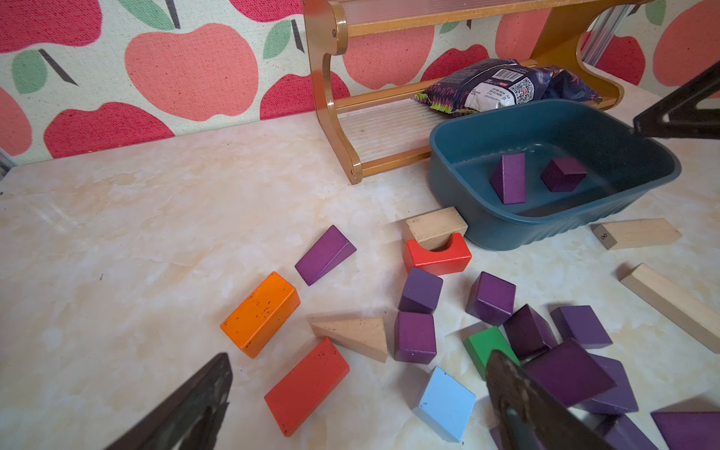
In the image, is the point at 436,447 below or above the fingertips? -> Below
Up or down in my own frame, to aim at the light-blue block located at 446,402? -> Down
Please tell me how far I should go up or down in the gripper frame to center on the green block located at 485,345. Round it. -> Down 9cm
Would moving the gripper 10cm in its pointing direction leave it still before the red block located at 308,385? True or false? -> False
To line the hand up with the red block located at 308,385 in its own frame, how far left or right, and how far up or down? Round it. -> Left 4cm, down 10cm
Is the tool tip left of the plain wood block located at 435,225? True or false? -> True
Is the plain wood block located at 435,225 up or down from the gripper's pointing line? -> Down
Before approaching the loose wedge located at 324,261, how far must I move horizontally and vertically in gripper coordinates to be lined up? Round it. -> Left 3cm, down 6cm
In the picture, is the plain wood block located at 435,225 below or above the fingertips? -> Above
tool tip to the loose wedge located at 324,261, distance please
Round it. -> 17cm
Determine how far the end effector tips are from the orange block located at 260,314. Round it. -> 14cm
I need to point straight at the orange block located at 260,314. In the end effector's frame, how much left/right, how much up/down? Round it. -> Left 8cm, down 7cm
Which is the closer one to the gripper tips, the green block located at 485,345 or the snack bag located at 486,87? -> The green block
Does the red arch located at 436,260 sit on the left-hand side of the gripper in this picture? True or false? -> False
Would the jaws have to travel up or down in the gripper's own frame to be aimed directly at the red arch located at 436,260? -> Down
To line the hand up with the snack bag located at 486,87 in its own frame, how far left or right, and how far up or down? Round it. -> Right 19cm, up 8cm
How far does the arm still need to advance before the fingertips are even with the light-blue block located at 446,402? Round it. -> 4cm
